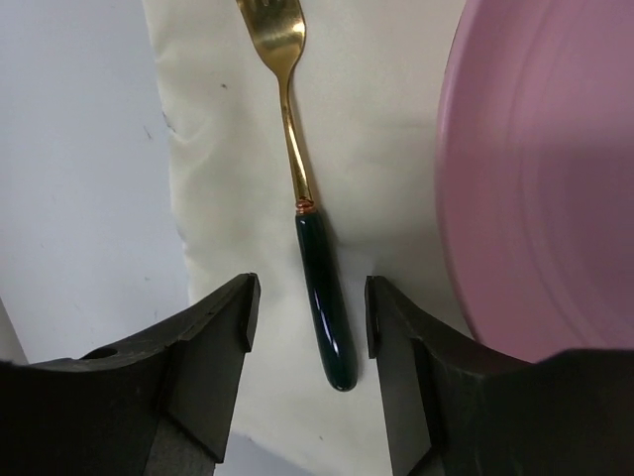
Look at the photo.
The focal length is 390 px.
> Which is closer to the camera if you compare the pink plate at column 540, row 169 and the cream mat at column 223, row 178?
the pink plate
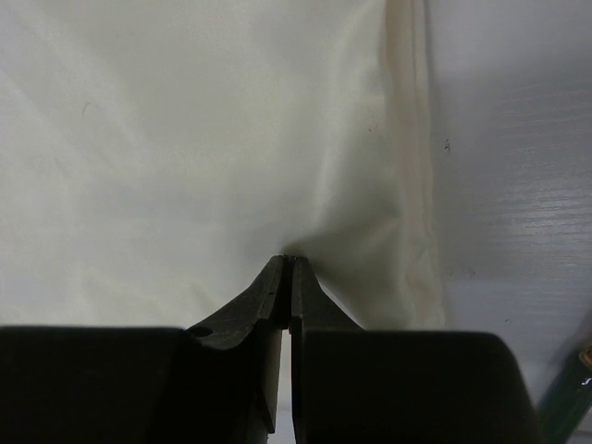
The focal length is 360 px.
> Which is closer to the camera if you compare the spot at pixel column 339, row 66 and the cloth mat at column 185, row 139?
the spot at pixel column 339, row 66
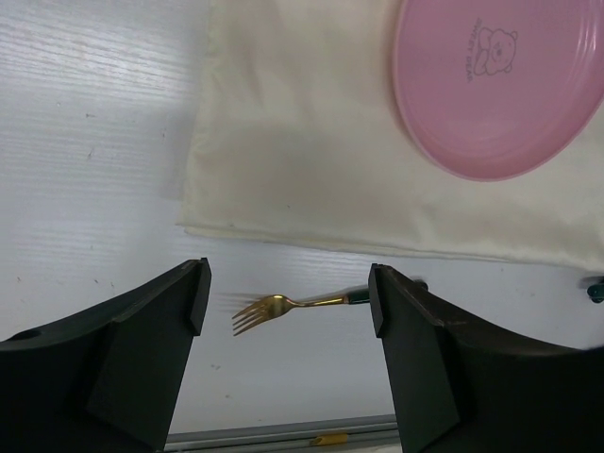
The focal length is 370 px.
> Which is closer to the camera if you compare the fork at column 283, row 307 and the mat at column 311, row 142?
the mat
